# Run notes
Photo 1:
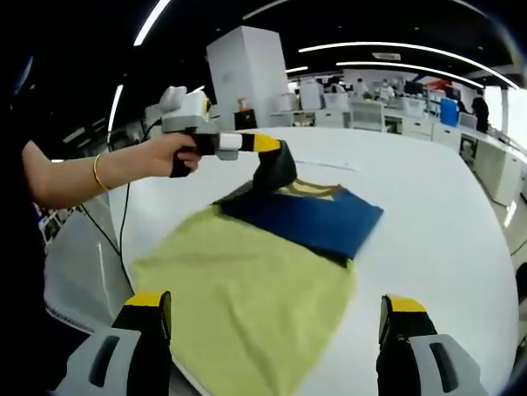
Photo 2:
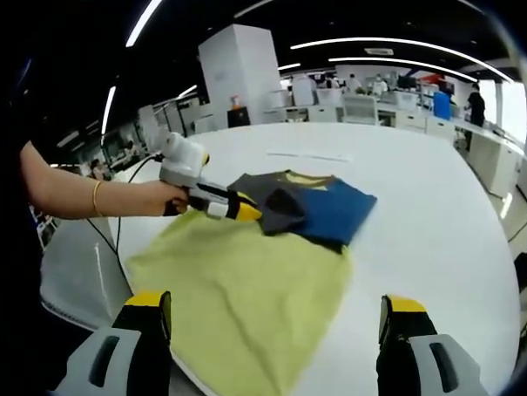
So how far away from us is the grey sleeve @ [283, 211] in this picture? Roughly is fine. 13 inches.
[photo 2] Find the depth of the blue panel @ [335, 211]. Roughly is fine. Close to 12 inches.
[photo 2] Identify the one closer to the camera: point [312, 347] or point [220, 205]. Point [312, 347] is closest.
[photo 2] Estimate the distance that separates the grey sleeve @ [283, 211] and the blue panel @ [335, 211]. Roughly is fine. I get 4 inches.
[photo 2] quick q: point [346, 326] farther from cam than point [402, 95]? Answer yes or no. No.
